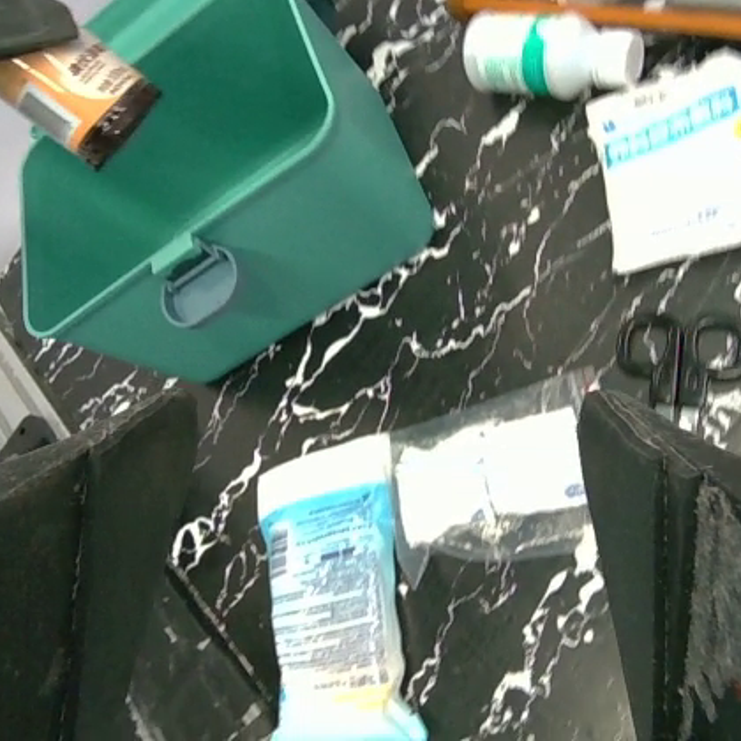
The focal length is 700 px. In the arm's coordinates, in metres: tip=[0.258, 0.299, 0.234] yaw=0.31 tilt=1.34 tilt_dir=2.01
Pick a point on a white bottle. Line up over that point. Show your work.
White bottle: pixel (516, 53)
Spot straight below the gripper: (622, 526)
Gap right in the image ≈ -0.016 m
Gap up in the image ≈ 0.256 m
Image right, in the arm's axes = (cos(yaw), sin(yaw)) = (cos(0.31), sin(0.31)) = (0.952, 0.305)
Image up, in the arm's axes = (-sin(yaw), cos(yaw)) = (-0.305, 0.952)
Move = gap right * image right + gap up * image up = -0.016 * (0.952, 0.305) + 0.256 * (-0.305, 0.952) = (-0.093, 0.239) m
Target = tip + move = (0.258, 0.299) + (-0.093, 0.239) = (0.165, 0.538) m
Distance to move = sqrt((-0.093)^2 + 0.239^2) = 0.256 m
Lined up to begin with (within 0.02 m)? 0.256 >= 0.02, so no
